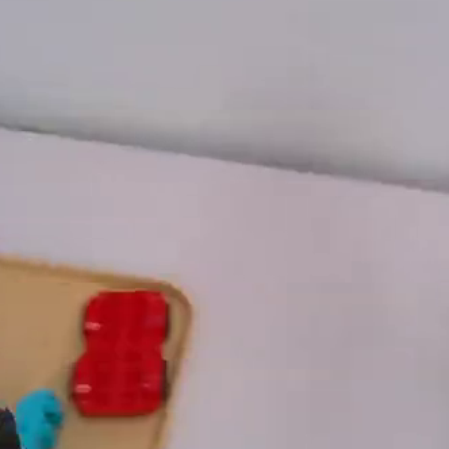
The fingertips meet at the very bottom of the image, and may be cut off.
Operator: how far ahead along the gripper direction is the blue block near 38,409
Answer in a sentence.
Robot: For the fingertips to be even with the blue block near 38,409, the arm must advance 169 mm.
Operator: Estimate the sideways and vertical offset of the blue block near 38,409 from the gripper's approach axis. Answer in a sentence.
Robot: To center the blue block near 38,409 on the tool axis, the gripper moves 143 mm left and 154 mm down.
